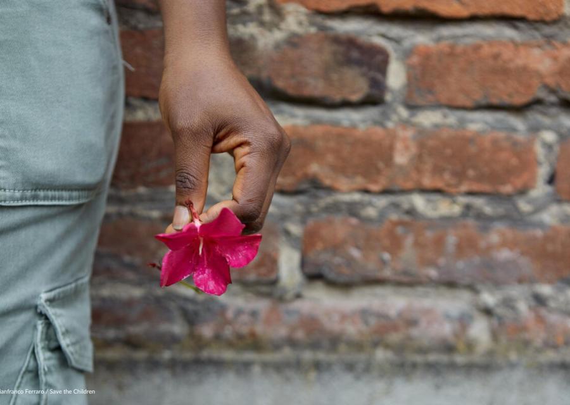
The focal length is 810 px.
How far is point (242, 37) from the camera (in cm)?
81.7
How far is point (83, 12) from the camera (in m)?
0.611
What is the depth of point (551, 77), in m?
0.818
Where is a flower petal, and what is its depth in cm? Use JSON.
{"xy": [212, 271], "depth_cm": 55.3}
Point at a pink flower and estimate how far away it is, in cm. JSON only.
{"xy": [208, 251], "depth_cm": 54.7}
